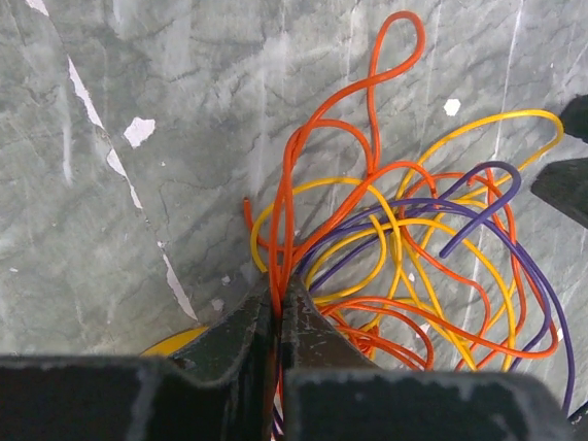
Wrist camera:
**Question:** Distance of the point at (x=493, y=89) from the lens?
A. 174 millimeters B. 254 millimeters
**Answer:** A

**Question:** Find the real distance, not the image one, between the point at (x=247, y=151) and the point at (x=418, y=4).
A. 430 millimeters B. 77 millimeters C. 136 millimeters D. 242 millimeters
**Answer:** B

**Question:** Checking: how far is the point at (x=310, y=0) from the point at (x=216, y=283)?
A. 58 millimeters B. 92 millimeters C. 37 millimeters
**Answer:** B

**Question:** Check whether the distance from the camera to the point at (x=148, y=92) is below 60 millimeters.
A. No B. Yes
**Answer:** A

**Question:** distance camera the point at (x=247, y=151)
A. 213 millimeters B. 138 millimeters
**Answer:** B

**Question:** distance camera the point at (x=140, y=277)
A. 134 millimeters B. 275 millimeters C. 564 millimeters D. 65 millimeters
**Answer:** A

